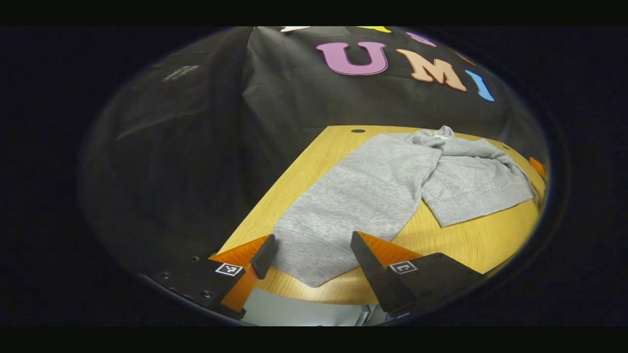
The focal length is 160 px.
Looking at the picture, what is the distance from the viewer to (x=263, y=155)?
82.1cm

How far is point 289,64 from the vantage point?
52.1cm

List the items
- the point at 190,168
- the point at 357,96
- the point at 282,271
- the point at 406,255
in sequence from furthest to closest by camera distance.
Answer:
the point at 357,96
the point at 190,168
the point at 282,271
the point at 406,255

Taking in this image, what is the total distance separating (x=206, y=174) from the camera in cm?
50.9

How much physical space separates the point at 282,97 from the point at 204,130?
0.391 metres

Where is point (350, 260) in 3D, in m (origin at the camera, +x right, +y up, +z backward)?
(0.035, -0.090, -0.132)

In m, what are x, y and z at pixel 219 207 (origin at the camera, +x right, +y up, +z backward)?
(-0.413, -0.135, -0.582)

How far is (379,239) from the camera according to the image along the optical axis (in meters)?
0.116

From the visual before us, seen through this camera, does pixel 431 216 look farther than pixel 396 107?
No

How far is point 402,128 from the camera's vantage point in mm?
617

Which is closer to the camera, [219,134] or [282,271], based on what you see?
[282,271]

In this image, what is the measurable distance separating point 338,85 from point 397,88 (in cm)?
27.9

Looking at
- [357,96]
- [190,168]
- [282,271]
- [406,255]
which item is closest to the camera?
[406,255]

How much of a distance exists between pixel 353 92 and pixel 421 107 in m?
0.368

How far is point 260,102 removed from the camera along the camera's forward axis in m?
0.653

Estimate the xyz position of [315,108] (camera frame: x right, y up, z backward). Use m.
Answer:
(0.007, 0.379, -0.666)

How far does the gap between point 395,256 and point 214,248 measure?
2.449ft

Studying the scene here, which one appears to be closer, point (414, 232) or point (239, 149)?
point (414, 232)

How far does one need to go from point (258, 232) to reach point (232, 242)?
0.127ft

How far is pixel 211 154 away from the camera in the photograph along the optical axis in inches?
20.18

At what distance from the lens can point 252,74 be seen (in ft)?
1.807

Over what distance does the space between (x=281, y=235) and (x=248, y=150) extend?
701 millimetres

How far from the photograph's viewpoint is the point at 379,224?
0.550 feet
